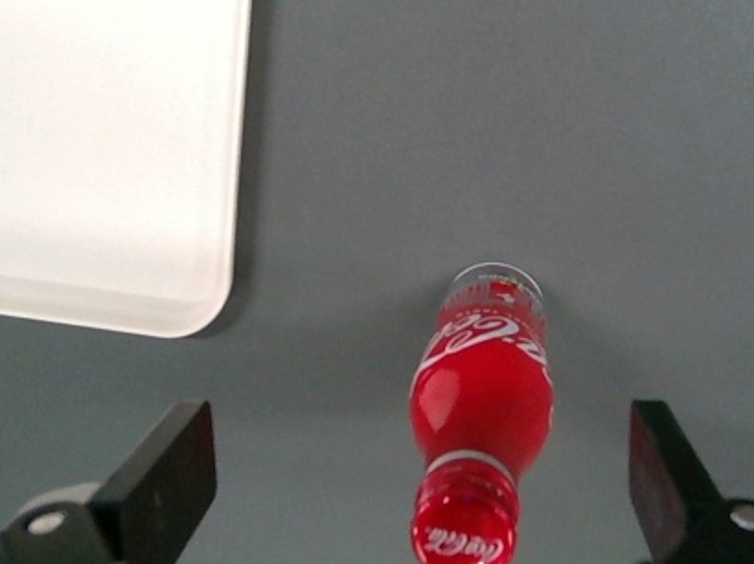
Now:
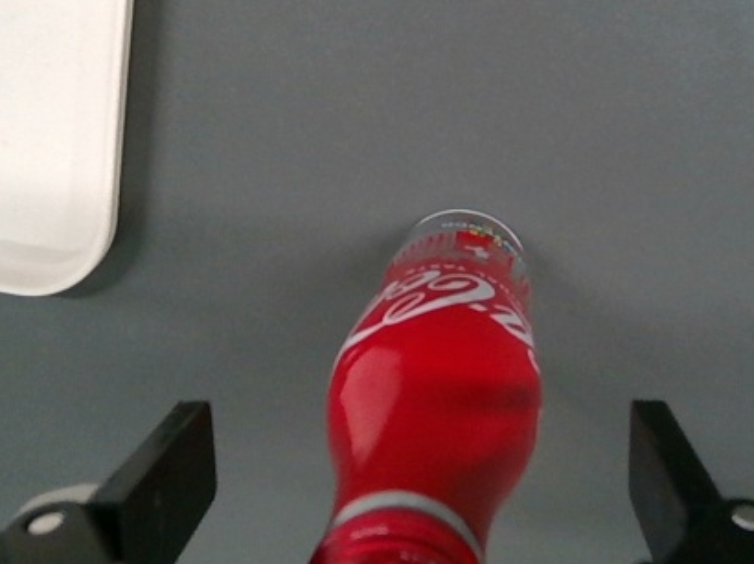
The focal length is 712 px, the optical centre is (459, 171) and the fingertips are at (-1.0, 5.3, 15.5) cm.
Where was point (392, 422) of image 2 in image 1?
[456, 414]
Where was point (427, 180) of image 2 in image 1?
[465, 241]
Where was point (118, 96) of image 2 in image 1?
[234, 187]
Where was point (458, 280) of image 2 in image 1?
[494, 320]
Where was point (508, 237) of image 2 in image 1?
[528, 283]
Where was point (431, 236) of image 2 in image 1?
[471, 286]
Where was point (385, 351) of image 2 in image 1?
[448, 372]
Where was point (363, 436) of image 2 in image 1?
[438, 422]
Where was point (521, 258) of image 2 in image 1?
[538, 299]
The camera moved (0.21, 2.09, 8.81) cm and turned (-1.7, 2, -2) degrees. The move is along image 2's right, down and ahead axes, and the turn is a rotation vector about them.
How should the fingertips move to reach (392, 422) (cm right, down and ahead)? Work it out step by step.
In image 1: (456, 414)
Lens distortion: small
With the camera's turn undone = (456, 414) rotated by (1.7, -2, 2) degrees = (423, 390)
Shift in y = 390 - 422 = -32 px
Pixels from centre = 390 - 171 = 219 px
Depth = (focal length * move down - pixels from centre * move ahead) / shift = (712 * 2.09 - 219 * 8.81) / (-32) = (1488.08 - 1929.39) / (-32) = -441.31 / (-32) = 13.8 cm
Right of the camera = (x - centre x) * depth / focal length = (392 - 459) * 13.8 / 712 = -1.3 cm
Down from the camera = (y - centre y) * depth / focal length = (422 - 171) * 13.8 / 712 = 4.9 cm
Offset = (right, down, depth) - fingertips = (-1.3, 4.9, 13.8) - (-1.0, 5.3, 15.5) = (-0.3, -0.4, -1.7) cm
Between the fingers? yes
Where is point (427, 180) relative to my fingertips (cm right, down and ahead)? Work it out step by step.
In image 1: (465, 241)
Lens distortion: small
With the camera's turn undone = (465, 241) rotated by (1.7, -2, 2) degrees = (438, 219)
Shift in y = 219 - 180 = 39 px
Pixels from centre = 219 - 171 = 48 px
Depth = (focal length * move down - pixels from centre * move ahead) / shift = (712 * 2.09 - 48 * 8.81) / 39 = (1488.08 - 422.88) / 39 = 1065.2 / 39 = 27.3 cm
Right of the camera = (x - centre x) * depth / focal length = (427 - 459) * 27.3 / 712 = -1.2 cm
Down from the camera = (y - centre y) * depth / focal length = (180 - 171) * 27.3 / 712 = 0.3 cm
Offset = (right, down, depth) - fingertips = (-1.2, 0.3, 27.3) - (-1.0, 5.3, 15.5) = (-0.2, -5.0, 11.8) cm
Between the fingers? no
